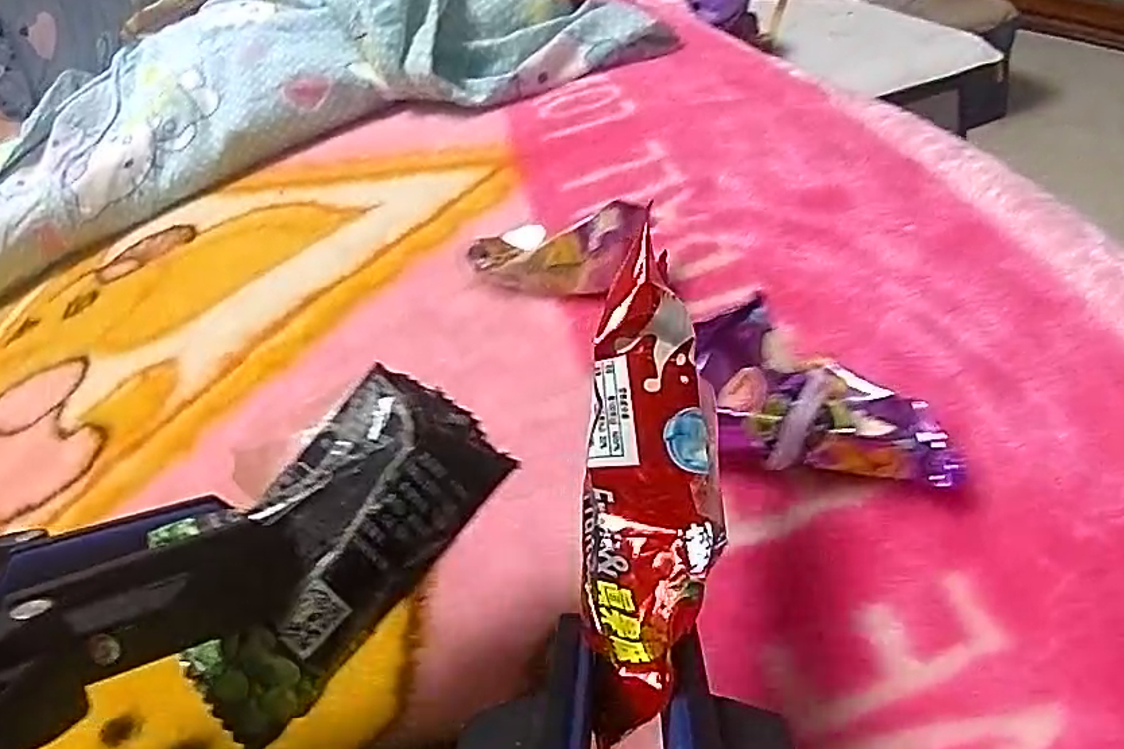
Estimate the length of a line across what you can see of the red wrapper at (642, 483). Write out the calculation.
Real size ≈ 2.2 cm
Edges: (584, 483), (717, 483)
Size in the image = 717 − 584 = 133 px
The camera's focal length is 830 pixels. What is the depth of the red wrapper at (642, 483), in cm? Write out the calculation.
Depth = focal length × real size / size in the image = 830 × 2.2 / 133 = 13.7 cm
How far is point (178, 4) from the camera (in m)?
0.755
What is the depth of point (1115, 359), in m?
0.219
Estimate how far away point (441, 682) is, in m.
0.190
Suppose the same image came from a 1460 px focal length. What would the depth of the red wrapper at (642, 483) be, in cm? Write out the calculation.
Depth = focal length × real size / size in the image = 1460 × 2.2 / 133 = 24.2 cm
